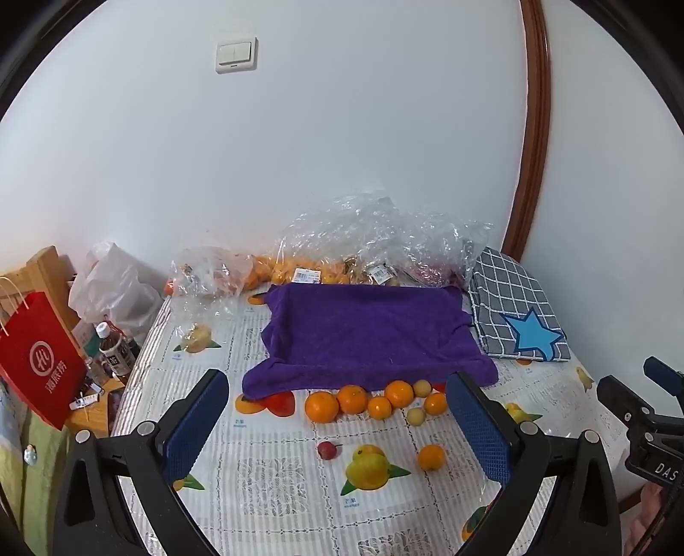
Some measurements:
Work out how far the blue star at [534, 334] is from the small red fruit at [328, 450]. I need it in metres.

approximately 0.467 metres

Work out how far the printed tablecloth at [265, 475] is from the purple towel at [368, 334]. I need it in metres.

approximately 0.288 metres

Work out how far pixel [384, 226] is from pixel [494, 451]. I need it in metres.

approximately 0.565 metres

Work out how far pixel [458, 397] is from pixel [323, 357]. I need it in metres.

approximately 0.327 metres

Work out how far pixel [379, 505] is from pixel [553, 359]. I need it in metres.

approximately 0.439 metres

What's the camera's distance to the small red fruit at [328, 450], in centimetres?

approximately 27.0 centimetres

